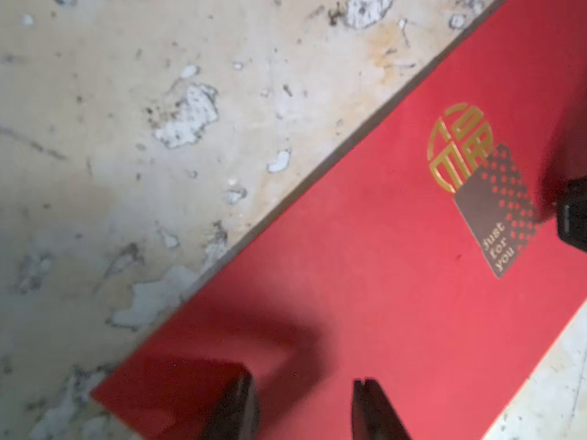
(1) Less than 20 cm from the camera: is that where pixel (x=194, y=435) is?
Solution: Yep
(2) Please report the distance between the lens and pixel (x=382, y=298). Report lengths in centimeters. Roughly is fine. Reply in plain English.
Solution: Seen from the camera, pixel (x=382, y=298) lies at a depth of 11 cm.
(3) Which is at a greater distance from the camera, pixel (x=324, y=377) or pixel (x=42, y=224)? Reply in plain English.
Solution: Comparing pixel (x=42, y=224) and pixel (x=324, y=377), the more distant object is pixel (x=324, y=377).
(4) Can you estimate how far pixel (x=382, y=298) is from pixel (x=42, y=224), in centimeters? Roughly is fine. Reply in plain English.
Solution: Measured point to point, pixel (x=42, y=224) and pixel (x=382, y=298) are 9 cm apart.
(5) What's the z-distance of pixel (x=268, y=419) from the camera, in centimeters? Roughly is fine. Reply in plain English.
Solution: Along the camera's viewing axis, pixel (x=268, y=419) is 11 cm out.
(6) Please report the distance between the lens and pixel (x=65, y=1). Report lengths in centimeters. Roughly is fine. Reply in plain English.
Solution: The camera is separated from pixel (x=65, y=1) by 8 cm.
